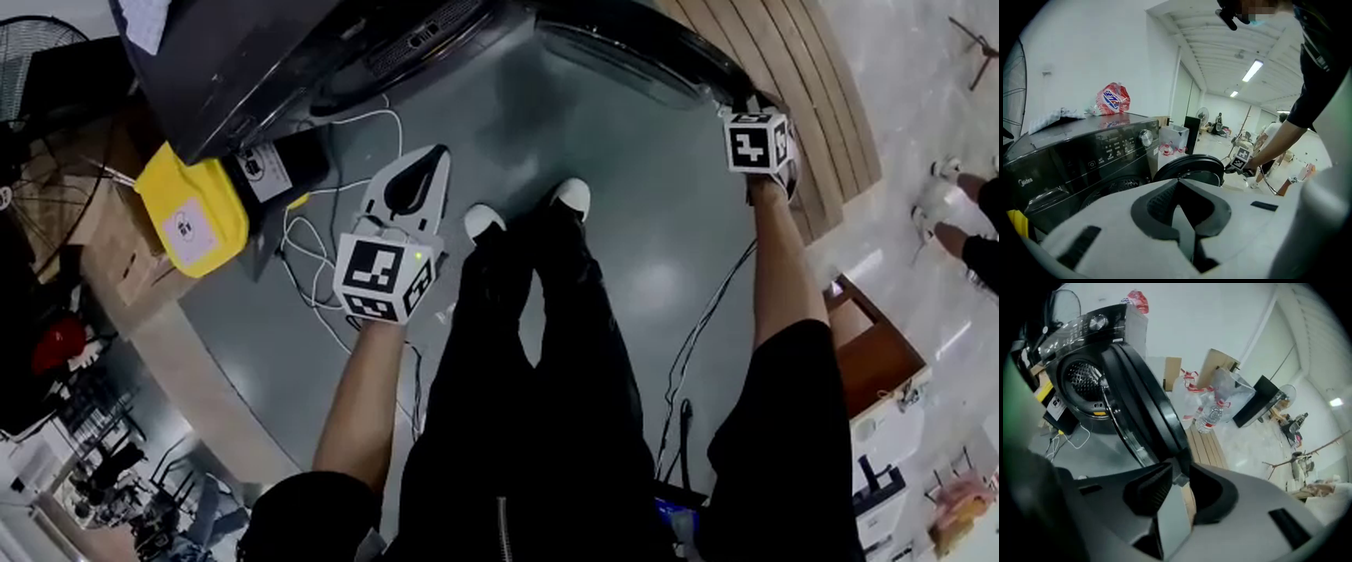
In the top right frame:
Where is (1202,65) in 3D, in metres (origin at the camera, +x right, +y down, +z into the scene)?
(0.903, -2.649, 2.319)

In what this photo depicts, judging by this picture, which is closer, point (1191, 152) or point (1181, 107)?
point (1191, 152)

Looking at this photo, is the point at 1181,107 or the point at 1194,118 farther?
the point at 1181,107

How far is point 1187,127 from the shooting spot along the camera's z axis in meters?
2.151

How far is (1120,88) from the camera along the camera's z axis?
0.394 meters

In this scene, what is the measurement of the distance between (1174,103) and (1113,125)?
230.1 centimetres

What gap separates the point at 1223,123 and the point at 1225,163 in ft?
11.530

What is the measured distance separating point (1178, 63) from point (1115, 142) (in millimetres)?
2212

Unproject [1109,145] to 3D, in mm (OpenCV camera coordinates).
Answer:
(-185, 17, 184)

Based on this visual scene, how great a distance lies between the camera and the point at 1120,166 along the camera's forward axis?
0.752 feet

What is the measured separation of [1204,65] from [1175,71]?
162.9cm

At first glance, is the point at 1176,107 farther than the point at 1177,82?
Yes

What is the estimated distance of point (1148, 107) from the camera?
1.276 meters

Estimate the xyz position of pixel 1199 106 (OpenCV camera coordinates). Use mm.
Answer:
(1379, -2003, 4798)

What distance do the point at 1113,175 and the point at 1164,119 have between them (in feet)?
5.356

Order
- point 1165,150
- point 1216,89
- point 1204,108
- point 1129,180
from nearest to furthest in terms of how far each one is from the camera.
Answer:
1. point 1129,180
2. point 1165,150
3. point 1204,108
4. point 1216,89

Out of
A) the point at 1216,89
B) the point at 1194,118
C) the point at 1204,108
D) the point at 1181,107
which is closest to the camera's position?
the point at 1194,118

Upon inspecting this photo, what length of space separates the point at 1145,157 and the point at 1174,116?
2265 millimetres

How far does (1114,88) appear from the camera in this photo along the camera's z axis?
1.212ft

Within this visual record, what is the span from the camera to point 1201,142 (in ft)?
11.061

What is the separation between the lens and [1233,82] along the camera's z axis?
2774 mm

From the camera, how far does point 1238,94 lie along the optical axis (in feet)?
12.468

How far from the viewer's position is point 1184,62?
192.9 centimetres
